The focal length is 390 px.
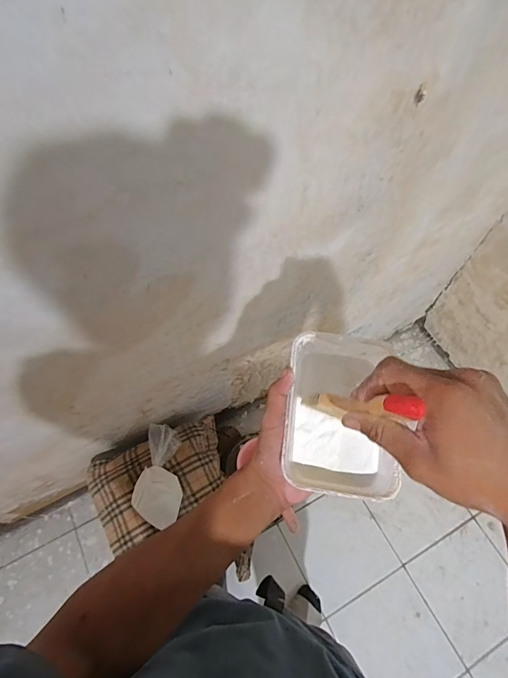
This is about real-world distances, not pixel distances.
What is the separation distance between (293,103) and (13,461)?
92.4 cm

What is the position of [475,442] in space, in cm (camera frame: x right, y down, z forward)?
(13.2, 6.2, 23.1)

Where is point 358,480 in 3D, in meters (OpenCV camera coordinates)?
(0.112, 0.151, 0.414)

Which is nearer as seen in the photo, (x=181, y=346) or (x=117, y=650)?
(x=117, y=650)

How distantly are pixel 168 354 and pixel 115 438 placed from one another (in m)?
0.375

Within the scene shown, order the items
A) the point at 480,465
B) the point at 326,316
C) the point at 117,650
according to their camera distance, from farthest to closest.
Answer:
the point at 326,316
the point at 117,650
the point at 480,465

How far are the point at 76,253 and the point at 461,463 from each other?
0.494m

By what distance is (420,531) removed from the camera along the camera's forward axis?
4.172ft

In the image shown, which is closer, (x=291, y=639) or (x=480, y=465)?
(x=480, y=465)

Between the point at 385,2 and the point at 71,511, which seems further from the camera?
the point at 71,511

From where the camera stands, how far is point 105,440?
1038 millimetres

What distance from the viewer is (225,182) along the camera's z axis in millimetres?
526

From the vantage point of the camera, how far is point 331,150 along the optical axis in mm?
575

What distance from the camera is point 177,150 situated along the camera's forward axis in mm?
454

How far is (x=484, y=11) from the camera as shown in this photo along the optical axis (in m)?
0.496

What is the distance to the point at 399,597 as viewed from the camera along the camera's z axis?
3.980ft

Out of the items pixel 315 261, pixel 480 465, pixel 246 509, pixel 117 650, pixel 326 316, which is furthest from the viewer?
pixel 326 316

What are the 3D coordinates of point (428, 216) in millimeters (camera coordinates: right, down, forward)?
(398, -278, 882)

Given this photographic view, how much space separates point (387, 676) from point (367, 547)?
0.337 metres

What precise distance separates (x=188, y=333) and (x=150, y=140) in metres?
0.432

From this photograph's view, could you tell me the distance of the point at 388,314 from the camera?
1.330 meters

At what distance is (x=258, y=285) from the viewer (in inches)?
30.80

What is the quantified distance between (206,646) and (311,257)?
25.32 inches
